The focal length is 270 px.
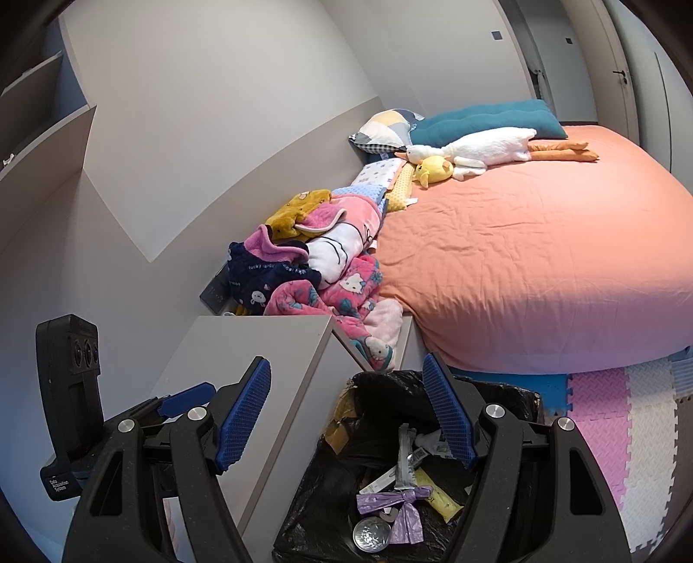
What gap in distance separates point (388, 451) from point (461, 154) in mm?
1359

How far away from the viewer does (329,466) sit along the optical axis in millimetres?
379

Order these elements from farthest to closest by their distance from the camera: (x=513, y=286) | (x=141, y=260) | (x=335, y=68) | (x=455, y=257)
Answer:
(x=335, y=68), (x=455, y=257), (x=513, y=286), (x=141, y=260)

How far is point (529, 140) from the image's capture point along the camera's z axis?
102.8cm

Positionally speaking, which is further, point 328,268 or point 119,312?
point 328,268

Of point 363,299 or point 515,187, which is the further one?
point 515,187

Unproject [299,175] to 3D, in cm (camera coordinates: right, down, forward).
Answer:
(-21.9, -53.3, 113.2)

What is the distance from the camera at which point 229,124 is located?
2.604ft

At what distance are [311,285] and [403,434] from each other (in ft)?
1.338

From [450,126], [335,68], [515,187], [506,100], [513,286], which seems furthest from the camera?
[506,100]

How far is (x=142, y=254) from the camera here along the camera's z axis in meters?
0.557

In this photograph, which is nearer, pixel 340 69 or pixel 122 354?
pixel 122 354

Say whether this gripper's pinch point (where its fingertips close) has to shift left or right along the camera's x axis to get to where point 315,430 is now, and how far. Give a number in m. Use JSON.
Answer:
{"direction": "left", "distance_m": 0.052}

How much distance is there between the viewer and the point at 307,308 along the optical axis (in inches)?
24.33

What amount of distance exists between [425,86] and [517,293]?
234.7 centimetres

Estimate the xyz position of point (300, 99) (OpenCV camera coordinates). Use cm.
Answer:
(-25.5, -103.4, 114.8)

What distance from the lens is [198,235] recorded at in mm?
714

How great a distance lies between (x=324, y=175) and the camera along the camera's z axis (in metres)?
1.289

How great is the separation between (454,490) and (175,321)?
795mm

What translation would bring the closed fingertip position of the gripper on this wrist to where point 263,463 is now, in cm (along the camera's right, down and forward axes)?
(-11.3, 19.3, 16.0)

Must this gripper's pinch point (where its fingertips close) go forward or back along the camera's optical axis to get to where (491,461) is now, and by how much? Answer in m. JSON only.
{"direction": "back", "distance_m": 0.073}

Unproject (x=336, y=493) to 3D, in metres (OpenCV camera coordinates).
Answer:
(-0.020, 0.368, 0.381)

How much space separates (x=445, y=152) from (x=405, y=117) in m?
0.655

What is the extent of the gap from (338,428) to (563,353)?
727 mm

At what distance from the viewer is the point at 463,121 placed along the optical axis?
1.305 metres

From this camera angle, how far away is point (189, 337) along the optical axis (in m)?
0.639

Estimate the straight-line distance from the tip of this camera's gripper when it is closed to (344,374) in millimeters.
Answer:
351
